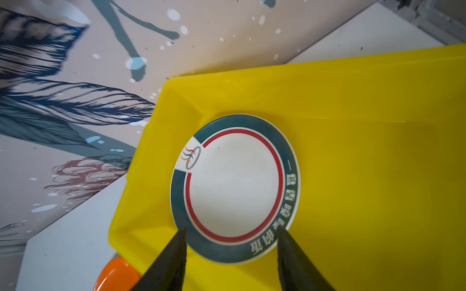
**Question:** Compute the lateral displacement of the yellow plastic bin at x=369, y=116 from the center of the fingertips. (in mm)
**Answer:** That's 168 millimeters right.

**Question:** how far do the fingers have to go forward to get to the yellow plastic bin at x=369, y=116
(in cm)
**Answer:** Something like 13.2 centimeters.

